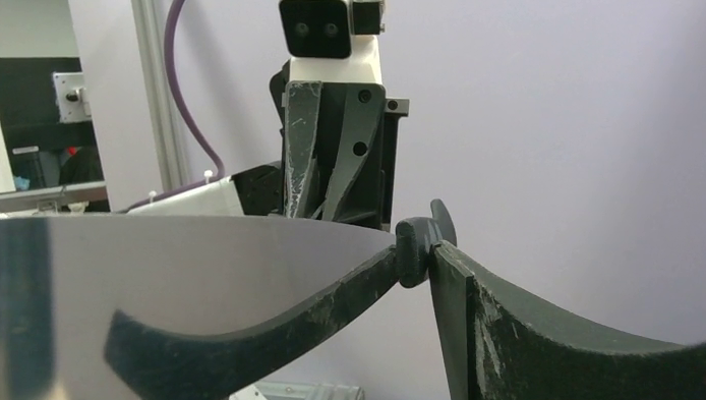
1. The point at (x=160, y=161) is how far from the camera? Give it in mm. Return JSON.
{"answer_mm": 791}
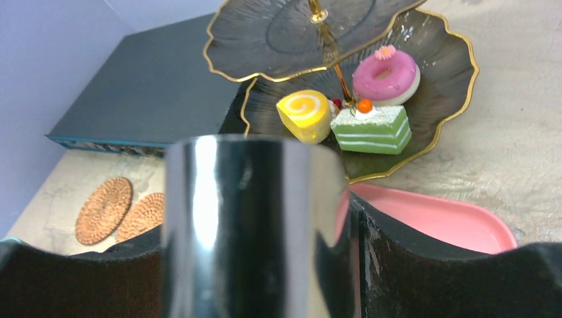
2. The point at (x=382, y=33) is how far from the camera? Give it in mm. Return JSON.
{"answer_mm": 167}
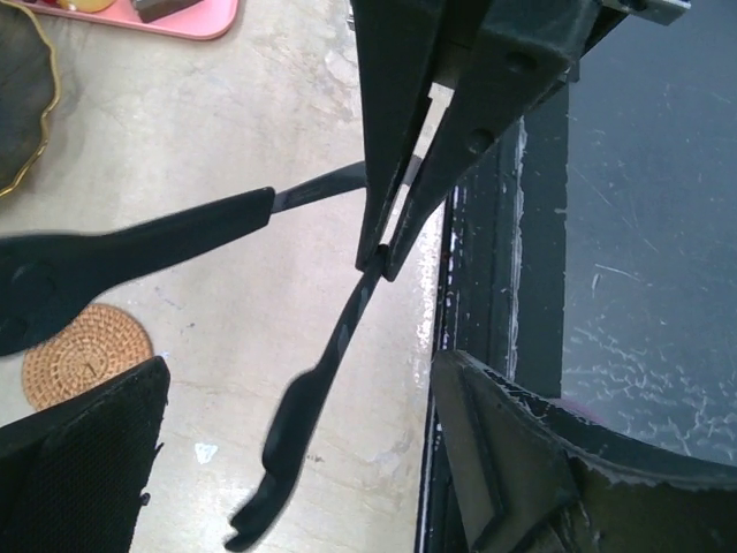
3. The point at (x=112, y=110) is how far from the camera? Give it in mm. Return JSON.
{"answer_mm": 431}
